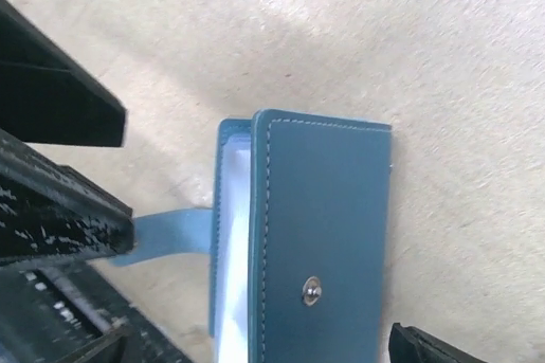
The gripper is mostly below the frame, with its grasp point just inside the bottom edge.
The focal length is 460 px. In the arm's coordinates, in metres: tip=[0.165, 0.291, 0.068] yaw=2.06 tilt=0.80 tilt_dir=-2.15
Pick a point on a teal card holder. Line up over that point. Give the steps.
Teal card holder: at (290, 233)
Spot straight below the gripper: (264, 351)
Gap right in the picture: about 0.012 m
Gap up in the picture: about 0.038 m
Picture right, in the arm's axes = (cos(yaw), sin(yaw)) = (cos(2.06), sin(2.06)) = (-0.470, 0.883)
Picture up, in the arm's axes = (-sin(yaw), cos(yaw)) = (-0.883, -0.470)
Move = gap right * picture right + gap up * picture up = 0.012 * (-0.470, 0.883) + 0.038 * (-0.883, -0.470) = (-0.039, -0.007) m
Goal = tip + move = (0.165, 0.291) + (-0.039, -0.007) = (0.126, 0.284) m
Length of the move = sqrt((-0.039)^2 + (-0.007)^2) = 0.040 m
Lined up before moving (within 0.02 m)? 0.040 >= 0.02, so no
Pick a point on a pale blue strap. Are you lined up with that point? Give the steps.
Pale blue strap: at (171, 232)
Spot straight below the gripper: (264, 351)
Gap right in the picture: about -0.078 m
Gap up in the picture: about 0.035 m
Picture right, in the arm's axes = (cos(yaw), sin(yaw)) = (cos(2.06), sin(2.06)) = (-0.470, 0.883)
Picture up, in the arm's axes = (-sin(yaw), cos(yaw)) = (-0.883, -0.470)
Move = gap right * picture right + gap up * picture up = -0.078 * (-0.470, 0.883) + 0.035 * (-0.883, -0.470) = (0.006, -0.085) m
Goal = tip + move = (0.165, 0.291) + (0.006, -0.085) = (0.171, 0.206) m
Length of the move = sqrt(0.006^2 + (-0.085)^2) = 0.085 m
Lined up (within 0.02 m)? 0.085 >= 0.02, so no
